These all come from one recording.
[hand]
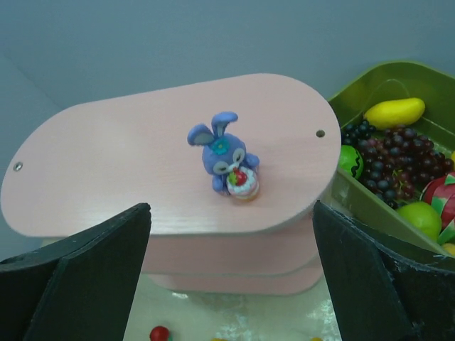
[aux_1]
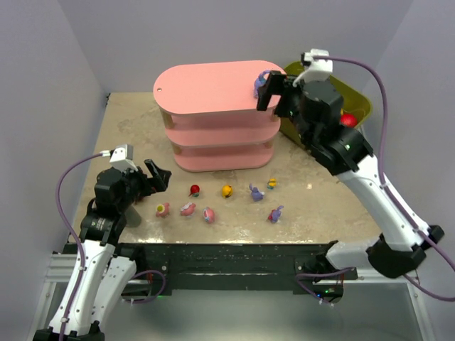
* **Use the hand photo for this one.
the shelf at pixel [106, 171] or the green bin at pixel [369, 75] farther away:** The green bin
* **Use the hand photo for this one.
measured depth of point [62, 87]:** 29 inches
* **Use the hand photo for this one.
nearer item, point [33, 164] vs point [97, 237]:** Point [97, 237]
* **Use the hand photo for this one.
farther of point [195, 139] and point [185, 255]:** Point [185, 255]
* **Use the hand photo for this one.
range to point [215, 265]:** 15 inches
